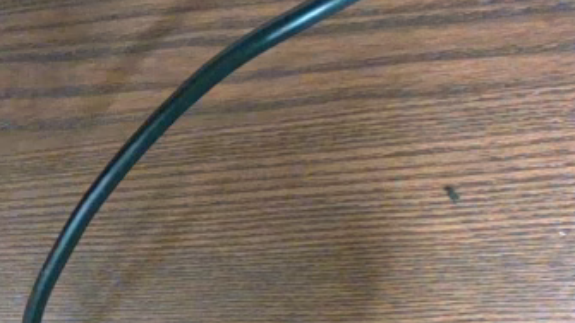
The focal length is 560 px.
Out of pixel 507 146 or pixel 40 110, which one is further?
pixel 40 110

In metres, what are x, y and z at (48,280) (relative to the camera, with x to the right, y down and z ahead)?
(-0.070, 0.035, 0.160)

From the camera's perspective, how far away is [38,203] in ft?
0.56

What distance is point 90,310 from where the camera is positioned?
0.535 ft

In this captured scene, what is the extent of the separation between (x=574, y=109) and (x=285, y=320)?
93mm

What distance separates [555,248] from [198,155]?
98 mm

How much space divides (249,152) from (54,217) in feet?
0.21

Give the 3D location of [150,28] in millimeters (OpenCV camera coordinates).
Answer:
(-41, -40, 168)

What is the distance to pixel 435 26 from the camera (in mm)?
151

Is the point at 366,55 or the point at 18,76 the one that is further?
the point at 18,76

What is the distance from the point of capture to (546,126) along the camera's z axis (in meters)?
0.14

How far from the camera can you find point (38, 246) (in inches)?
6.63

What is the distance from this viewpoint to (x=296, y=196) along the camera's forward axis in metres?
0.15

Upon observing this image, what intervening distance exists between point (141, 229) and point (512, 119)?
0.11 meters

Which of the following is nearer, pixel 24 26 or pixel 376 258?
pixel 376 258

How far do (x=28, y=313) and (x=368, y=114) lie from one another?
0.12 meters

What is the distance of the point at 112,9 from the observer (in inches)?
6.73

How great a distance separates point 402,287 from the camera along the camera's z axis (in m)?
0.15

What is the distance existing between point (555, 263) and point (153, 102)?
11.8 centimetres

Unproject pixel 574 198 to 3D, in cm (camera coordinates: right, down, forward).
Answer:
(7.2, 0.9, 14.0)

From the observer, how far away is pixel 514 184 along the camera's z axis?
14.3 centimetres
